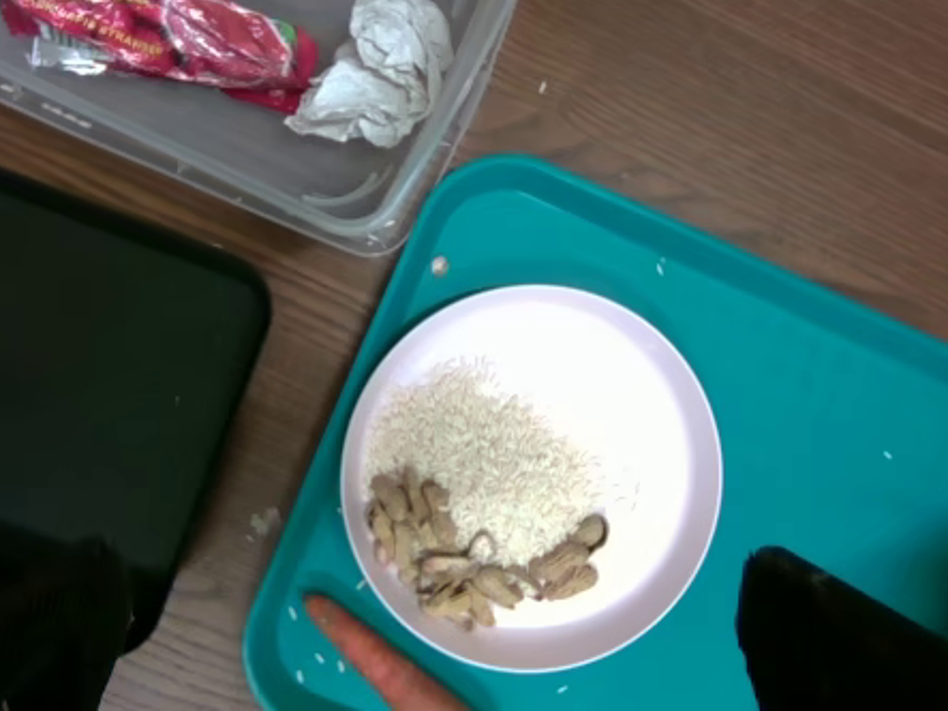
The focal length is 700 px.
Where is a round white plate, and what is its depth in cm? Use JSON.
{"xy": [574, 354], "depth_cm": 35.0}
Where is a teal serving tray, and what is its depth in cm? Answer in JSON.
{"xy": [889, 440], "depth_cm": 37.1}
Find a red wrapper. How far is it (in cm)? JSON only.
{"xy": [118, 16], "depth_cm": 30.5}
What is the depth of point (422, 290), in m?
0.348
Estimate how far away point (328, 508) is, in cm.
34.3
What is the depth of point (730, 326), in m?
0.363
